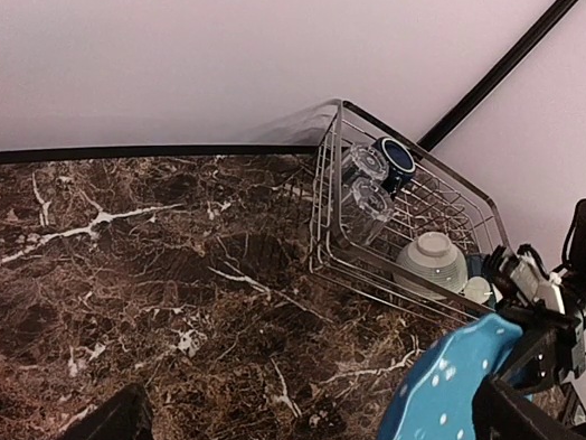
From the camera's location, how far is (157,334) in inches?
13.80

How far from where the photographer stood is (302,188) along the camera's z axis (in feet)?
1.957

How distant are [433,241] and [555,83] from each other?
0.552 meters

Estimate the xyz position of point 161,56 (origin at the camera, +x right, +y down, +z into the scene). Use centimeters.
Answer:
(-14.9, -18.2, 38.9)

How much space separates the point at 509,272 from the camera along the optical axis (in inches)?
10.43

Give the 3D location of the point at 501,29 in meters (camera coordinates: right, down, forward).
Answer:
(0.434, -0.393, 0.648)

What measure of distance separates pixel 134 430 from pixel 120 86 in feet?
1.325

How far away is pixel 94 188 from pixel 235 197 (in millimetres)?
188

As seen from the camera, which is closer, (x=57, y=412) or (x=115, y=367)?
(x=57, y=412)

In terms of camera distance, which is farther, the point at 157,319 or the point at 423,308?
the point at 423,308

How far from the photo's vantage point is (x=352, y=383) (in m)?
0.434

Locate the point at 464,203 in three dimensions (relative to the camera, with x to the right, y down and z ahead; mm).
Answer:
(412, -38, 860)

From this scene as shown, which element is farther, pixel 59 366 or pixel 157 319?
pixel 157 319

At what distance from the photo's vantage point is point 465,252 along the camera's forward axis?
756 millimetres

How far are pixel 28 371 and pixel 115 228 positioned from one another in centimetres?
18.0

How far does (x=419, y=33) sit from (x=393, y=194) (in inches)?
10.81

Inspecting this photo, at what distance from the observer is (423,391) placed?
0.219 m

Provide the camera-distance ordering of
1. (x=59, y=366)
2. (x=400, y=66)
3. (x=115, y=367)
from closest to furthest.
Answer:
(x=59, y=366), (x=115, y=367), (x=400, y=66)

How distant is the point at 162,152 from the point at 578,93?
2.761 feet

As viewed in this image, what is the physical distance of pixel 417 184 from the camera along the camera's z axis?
0.809 m

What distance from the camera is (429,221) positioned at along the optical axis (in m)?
0.749

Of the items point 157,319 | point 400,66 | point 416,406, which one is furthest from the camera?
point 400,66

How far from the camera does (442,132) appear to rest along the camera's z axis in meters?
0.915
